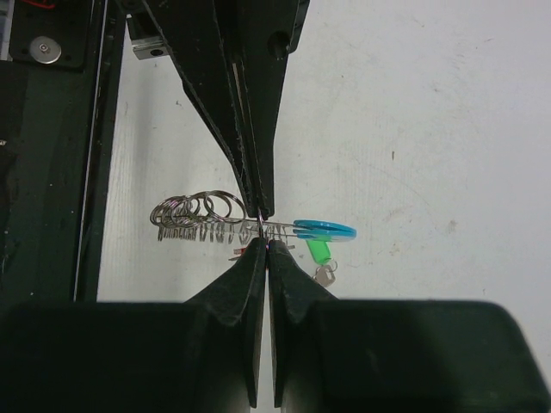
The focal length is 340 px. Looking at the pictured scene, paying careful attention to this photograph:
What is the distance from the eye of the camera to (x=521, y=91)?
0.52 m

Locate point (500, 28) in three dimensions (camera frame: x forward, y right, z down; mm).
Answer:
(523, 354, -276)

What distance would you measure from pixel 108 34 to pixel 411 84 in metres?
0.39

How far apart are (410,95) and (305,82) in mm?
155

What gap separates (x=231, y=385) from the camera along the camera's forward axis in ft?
0.20

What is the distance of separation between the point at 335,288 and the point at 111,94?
34.3cm

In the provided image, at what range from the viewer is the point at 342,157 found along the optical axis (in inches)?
17.07

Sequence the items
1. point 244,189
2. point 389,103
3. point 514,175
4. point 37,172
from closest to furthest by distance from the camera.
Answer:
point 244,189 → point 37,172 → point 389,103 → point 514,175

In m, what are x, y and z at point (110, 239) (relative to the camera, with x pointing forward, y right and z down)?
(0.357, -0.173, 0.036)

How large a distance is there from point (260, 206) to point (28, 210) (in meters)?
0.30

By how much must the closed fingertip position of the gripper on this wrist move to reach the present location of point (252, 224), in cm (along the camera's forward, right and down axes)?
(1.7, -0.7, -0.9)

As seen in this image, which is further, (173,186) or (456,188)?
(456,188)

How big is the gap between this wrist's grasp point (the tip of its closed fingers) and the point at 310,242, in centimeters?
26.4

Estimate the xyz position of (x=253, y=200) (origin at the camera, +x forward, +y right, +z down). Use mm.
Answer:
(153, -9, -2)

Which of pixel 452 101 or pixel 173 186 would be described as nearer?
pixel 173 186

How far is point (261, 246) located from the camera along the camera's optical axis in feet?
0.44

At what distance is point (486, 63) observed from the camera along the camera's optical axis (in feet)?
1.67

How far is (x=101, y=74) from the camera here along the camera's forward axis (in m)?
0.37

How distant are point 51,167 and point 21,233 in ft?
0.24

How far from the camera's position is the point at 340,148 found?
434mm

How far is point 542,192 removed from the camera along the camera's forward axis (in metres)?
0.51

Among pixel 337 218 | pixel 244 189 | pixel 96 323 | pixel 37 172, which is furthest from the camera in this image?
pixel 337 218

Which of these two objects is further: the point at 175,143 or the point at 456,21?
the point at 456,21

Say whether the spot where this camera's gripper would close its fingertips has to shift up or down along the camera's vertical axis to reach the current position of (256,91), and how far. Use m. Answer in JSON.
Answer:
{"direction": "up", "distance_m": 0.060}

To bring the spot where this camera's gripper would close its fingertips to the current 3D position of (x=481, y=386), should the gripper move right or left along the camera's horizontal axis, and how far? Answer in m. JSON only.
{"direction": "right", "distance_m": 0.021}

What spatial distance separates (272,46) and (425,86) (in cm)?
43.7

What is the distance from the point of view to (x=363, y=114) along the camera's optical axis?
17.63 inches
